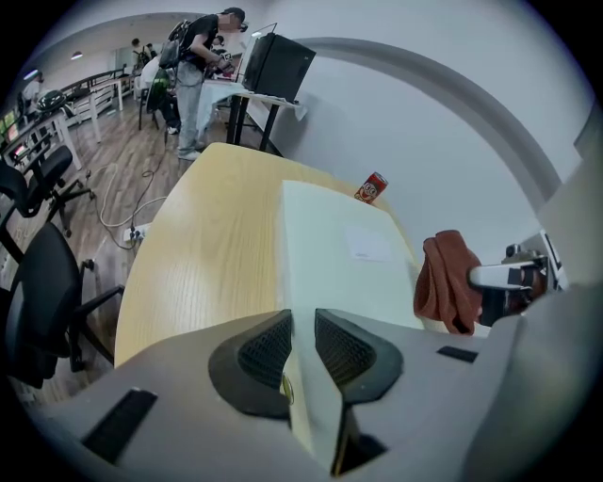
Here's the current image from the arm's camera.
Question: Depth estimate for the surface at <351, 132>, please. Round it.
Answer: 93 centimetres

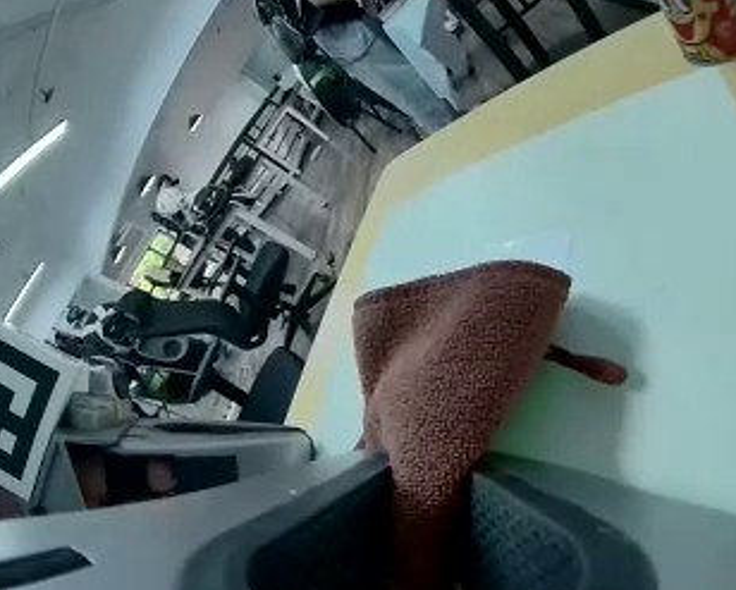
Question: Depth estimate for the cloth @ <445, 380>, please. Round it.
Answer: 10 centimetres

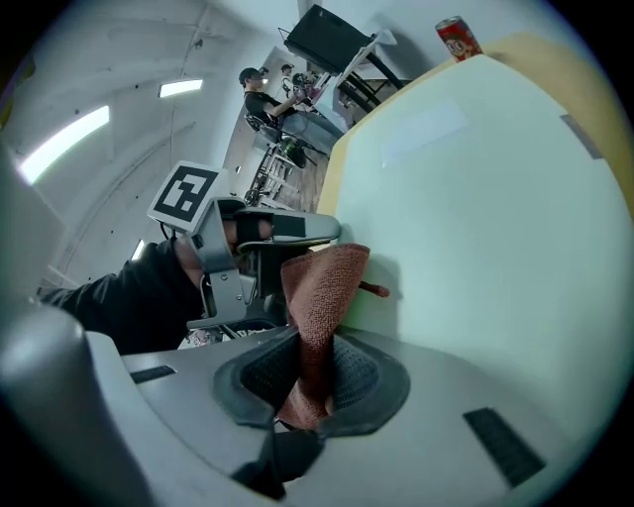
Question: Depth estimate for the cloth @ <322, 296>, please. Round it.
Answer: 10 centimetres

